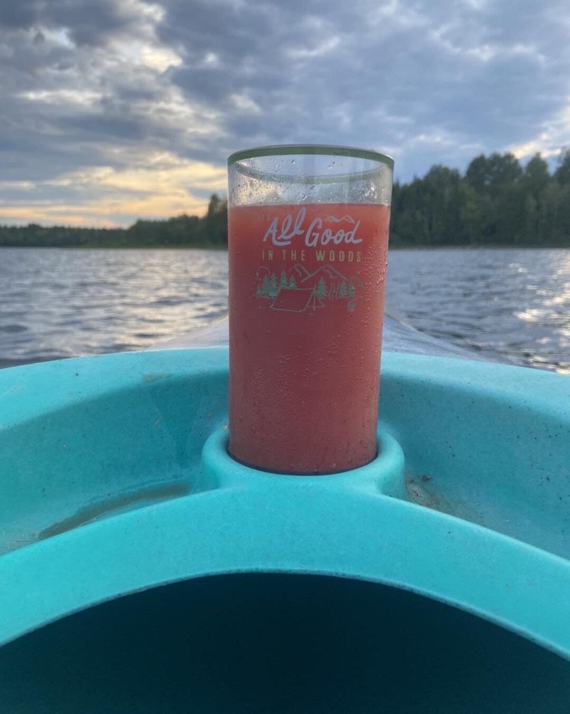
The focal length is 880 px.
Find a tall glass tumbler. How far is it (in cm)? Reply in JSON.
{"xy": [305, 305], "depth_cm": 36.6}
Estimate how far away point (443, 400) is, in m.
0.474
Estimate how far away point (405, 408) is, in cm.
48.5
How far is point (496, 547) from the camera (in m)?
0.318
